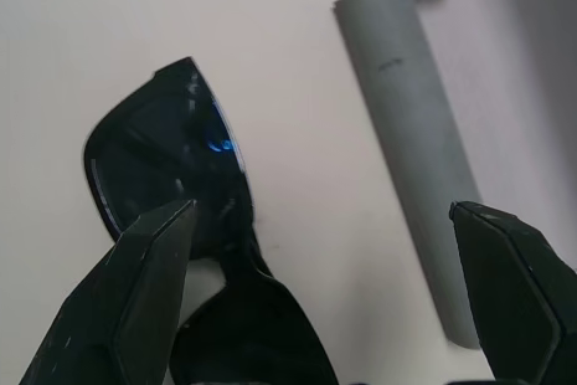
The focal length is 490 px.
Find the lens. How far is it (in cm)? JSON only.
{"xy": [175, 148], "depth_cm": 16.7}
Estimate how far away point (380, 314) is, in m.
0.202
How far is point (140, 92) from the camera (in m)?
0.170
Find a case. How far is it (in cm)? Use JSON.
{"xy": [501, 117], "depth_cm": 22.8}
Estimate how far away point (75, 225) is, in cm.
16.7
